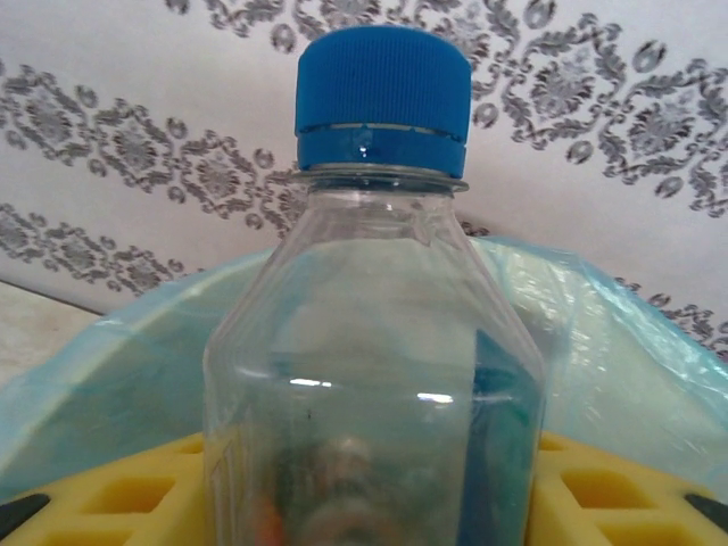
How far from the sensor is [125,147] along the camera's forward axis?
30.8cm

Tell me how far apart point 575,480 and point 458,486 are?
0.079 ft

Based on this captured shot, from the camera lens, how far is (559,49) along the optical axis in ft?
0.735

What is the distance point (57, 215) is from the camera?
366 mm

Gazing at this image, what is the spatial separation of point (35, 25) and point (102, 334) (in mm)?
253

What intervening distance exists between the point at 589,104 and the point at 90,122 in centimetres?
31.2

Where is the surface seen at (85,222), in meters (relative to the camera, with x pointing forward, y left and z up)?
(0.365, 0.229, 0.046)

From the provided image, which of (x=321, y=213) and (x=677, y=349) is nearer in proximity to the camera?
(x=321, y=213)

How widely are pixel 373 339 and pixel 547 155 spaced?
0.241 meters

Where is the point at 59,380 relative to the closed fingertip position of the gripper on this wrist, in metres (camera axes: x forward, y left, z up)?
(0.009, 0.071, 0.012)

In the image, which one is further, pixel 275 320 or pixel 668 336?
pixel 668 336

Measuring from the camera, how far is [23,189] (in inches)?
13.81

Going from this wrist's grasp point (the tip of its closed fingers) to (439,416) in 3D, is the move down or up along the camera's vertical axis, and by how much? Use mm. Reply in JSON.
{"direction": "up", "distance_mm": 17}

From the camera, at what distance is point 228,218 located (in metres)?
0.338

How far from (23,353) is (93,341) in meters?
0.371

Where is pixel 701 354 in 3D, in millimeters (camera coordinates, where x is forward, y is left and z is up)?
(179, -137, -31)

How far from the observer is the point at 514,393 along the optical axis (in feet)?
0.203

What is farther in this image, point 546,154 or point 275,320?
point 546,154

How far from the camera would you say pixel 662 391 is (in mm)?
191

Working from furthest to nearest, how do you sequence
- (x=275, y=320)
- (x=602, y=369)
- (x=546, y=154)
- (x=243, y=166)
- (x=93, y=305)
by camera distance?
1. (x=93, y=305)
2. (x=243, y=166)
3. (x=546, y=154)
4. (x=602, y=369)
5. (x=275, y=320)

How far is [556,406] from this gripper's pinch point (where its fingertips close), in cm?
17.0

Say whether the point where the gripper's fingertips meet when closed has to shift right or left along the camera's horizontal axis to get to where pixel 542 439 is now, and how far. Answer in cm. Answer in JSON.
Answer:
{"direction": "right", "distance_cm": 3.2}

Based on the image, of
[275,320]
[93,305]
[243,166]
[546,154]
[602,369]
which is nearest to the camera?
[275,320]

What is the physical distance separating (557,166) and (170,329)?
0.772ft

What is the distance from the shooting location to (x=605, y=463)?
7.2 cm

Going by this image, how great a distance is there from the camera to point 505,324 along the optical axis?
0.230 feet

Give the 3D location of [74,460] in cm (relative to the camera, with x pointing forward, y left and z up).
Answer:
(10.4, 6.8, -4.3)
